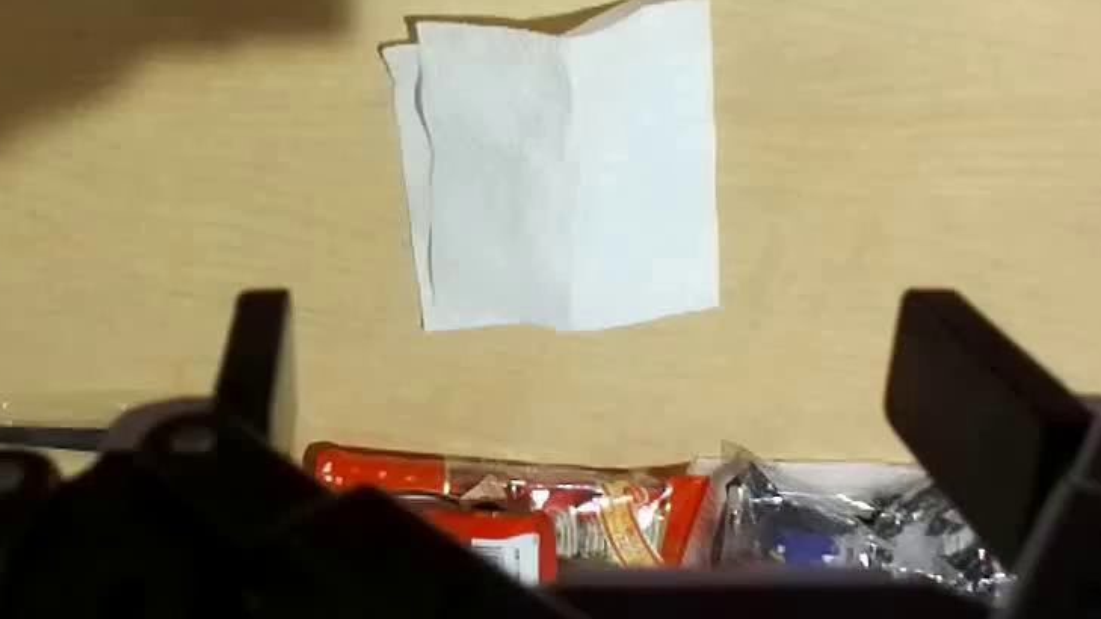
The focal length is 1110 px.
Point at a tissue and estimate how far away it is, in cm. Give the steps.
Position in the image: (567, 169)
Endpoints: (404, 185), (715, 152)
Size in the image = sqrt((715 - 404)**2 + (185 - 152)**2) = 313 px
Actual size ~ 13.6 cm
Depth = focal length * actual size / size in the image = 1110 * 13.6 / 313 = 48.2 cm
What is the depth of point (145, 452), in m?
0.113
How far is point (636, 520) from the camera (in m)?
0.567
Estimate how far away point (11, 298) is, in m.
0.514
